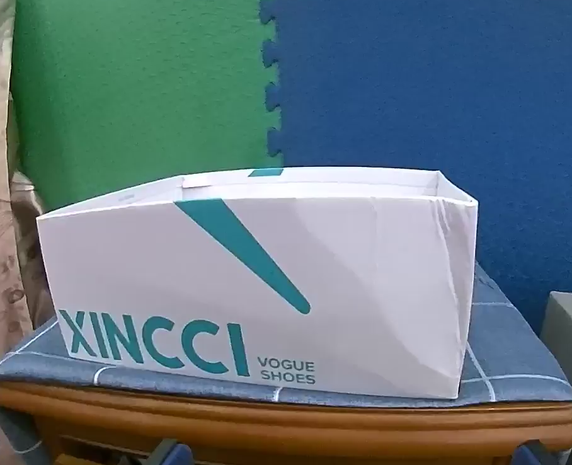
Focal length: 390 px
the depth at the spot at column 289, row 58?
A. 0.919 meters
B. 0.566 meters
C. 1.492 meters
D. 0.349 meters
B.
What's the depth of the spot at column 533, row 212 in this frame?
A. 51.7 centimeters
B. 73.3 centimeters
A.
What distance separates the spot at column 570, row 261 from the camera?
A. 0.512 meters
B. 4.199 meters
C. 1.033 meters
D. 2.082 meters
A.
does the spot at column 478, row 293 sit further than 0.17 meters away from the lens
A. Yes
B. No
A.
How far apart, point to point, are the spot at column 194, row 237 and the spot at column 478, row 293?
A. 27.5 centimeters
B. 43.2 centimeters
A.
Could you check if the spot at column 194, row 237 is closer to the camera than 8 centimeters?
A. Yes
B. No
B.
